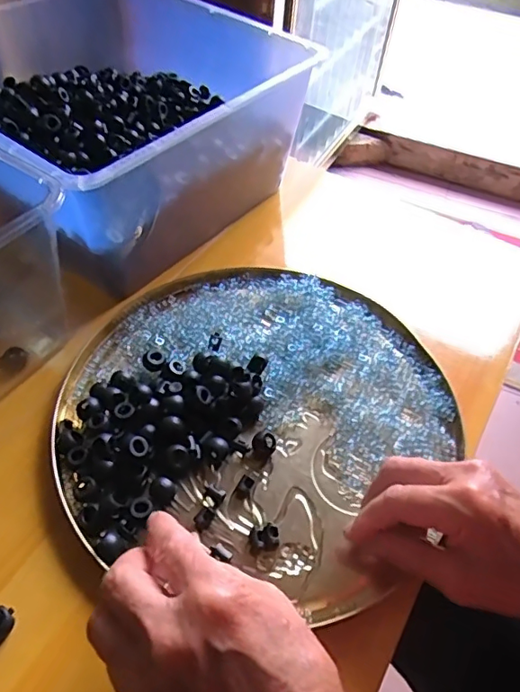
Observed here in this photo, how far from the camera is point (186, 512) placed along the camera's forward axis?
35.4 centimetres

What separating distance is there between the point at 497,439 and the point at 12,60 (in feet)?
3.241

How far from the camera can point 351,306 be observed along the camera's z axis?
0.466m

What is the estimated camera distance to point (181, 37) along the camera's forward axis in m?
0.617

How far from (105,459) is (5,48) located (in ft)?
1.539

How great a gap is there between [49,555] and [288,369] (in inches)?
8.30

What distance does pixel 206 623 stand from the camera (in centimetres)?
22.1

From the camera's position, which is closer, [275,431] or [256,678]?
[256,678]

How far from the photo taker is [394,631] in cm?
30.4

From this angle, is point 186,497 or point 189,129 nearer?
point 186,497

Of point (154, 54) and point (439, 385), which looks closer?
point (439, 385)

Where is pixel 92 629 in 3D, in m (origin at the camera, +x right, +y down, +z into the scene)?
(-0.080, 0.135, 0.250)

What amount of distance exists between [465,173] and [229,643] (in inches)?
58.73

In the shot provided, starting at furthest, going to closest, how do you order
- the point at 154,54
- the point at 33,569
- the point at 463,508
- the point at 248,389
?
the point at 154,54
the point at 248,389
the point at 33,569
the point at 463,508

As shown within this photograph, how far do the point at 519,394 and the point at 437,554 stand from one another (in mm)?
870

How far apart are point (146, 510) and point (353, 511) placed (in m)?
0.140

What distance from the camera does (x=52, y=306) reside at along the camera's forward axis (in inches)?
17.33

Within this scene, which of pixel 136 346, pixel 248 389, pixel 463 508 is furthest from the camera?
pixel 136 346

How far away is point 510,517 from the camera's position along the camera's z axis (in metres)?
0.275

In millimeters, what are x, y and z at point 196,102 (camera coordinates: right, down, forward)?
(-70, -270, 585)

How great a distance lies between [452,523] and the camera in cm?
28.1

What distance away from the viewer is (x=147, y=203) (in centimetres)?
44.0

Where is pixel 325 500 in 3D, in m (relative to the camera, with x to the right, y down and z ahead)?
(0.045, 0.108, 0.367)
